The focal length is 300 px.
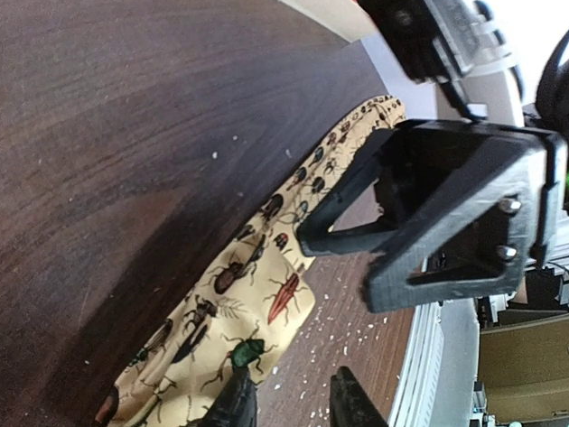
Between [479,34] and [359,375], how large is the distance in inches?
9.34

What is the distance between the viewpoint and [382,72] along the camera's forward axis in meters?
0.521

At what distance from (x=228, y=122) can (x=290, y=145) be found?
0.057 meters

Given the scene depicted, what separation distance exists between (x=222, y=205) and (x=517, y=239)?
0.137m

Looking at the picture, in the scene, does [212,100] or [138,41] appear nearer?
[138,41]

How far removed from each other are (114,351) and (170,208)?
0.219 feet

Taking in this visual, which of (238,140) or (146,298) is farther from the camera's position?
(238,140)

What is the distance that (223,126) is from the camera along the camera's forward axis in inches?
6.68

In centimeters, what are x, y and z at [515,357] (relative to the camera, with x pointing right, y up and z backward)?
(201.5, -123.9, -191.6)

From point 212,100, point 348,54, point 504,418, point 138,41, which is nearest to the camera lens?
point 138,41

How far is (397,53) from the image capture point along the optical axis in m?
0.116

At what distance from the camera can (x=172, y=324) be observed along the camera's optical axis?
110mm

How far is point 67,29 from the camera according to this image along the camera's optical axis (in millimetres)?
102

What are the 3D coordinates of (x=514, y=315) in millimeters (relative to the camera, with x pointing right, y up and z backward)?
(2241, -979, -2262)

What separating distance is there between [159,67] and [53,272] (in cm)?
11.5

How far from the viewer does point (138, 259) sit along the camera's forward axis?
11.4 centimetres

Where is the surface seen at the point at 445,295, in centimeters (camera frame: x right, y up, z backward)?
(6.0, -3.0, -9.9)

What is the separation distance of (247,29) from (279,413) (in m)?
0.270

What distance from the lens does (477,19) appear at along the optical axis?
9.2cm

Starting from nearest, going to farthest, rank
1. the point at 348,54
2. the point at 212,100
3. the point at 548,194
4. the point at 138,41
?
the point at 548,194 < the point at 138,41 < the point at 212,100 < the point at 348,54

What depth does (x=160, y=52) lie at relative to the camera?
5.68 inches

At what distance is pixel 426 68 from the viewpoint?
108mm

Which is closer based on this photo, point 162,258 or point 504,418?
point 162,258
